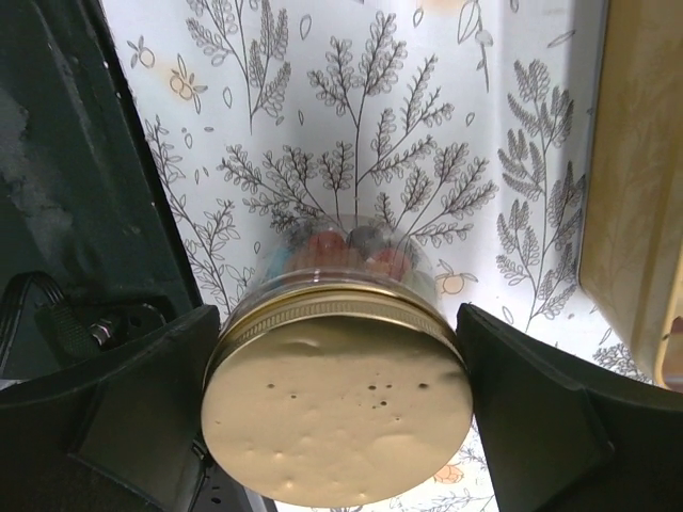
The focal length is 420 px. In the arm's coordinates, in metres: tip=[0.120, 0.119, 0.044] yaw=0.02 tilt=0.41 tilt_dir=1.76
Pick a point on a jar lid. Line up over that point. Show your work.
Jar lid: at (337, 404)
Where the gripper would land: (338, 314)
Error right in the image ≈ 0.003 m
Error up in the image ≈ -0.002 m
Image right, in the arm's axes = (cos(yaw), sin(yaw)) = (cos(0.02), sin(0.02)) = (1.000, 0.020)
Image up, in the arm's axes = (-sin(yaw), cos(yaw)) = (-0.020, 1.000)
Move = error right · image right + error up · image up = 0.003 · (1.000, 0.020) + (-0.002) · (-0.020, 1.000) = (0.003, -0.002) m
Target = tip + move = (0.120, 0.119) + (0.003, -0.002) = (0.123, 0.117) m
Length of the move = √(0.003² + (-0.002)²) = 0.004 m
Lined up before moving (within 0.02 m)? 0.004 < 0.02, so yes
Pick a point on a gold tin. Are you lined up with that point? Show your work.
Gold tin: at (632, 245)
Where the gripper would land: (338, 314)
Error right in the image ≈ 0.091 m
Error up in the image ≈ 0.031 m
Image right, in the arm's axes = (cos(yaw), sin(yaw)) = (cos(0.02), sin(0.02)) = (1.000, 0.020)
Image up, in the arm's axes = (-sin(yaw), cos(yaw)) = (-0.020, 1.000)
Move = error right · image right + error up · image up = 0.091 · (1.000, 0.020) + 0.031 · (-0.020, 1.000) = (0.090, 0.033) m
Target = tip + move = (0.120, 0.119) + (0.090, 0.033) = (0.210, 0.152) m
Length of the move = √(0.090² + 0.033²) = 0.096 m
Lined up (within 0.02 m)? 0.096 ≥ 0.02, so no
